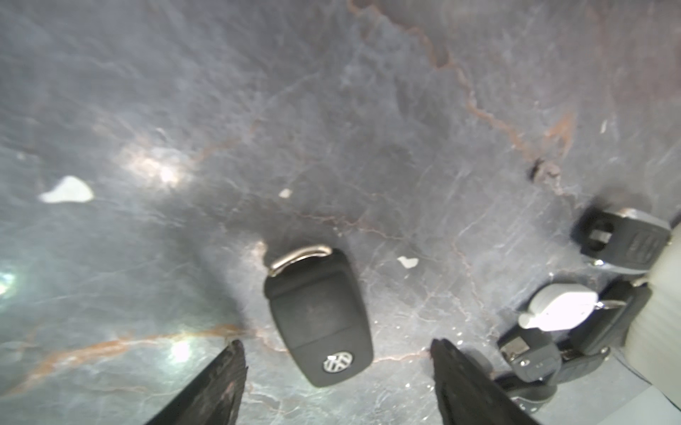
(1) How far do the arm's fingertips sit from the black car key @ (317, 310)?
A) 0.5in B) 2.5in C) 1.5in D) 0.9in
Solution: D)
